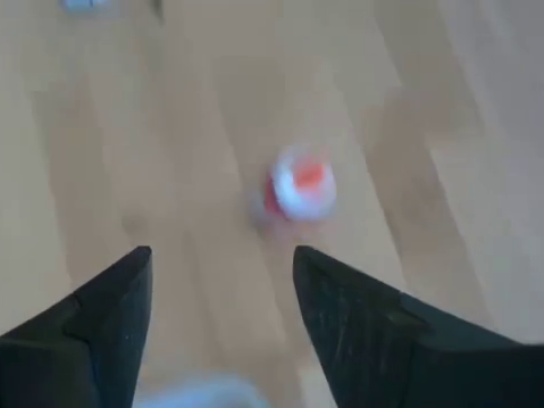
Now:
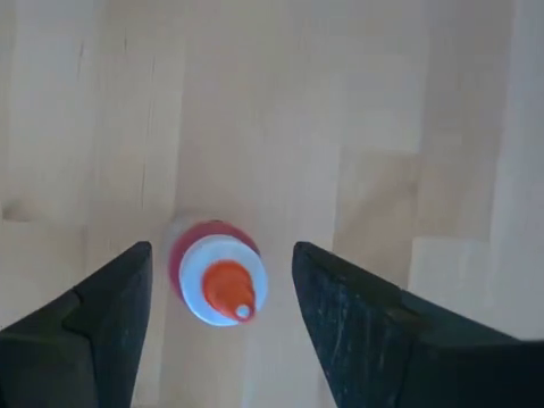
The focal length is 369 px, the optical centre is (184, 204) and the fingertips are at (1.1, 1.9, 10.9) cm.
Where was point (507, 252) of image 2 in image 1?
[504, 135]
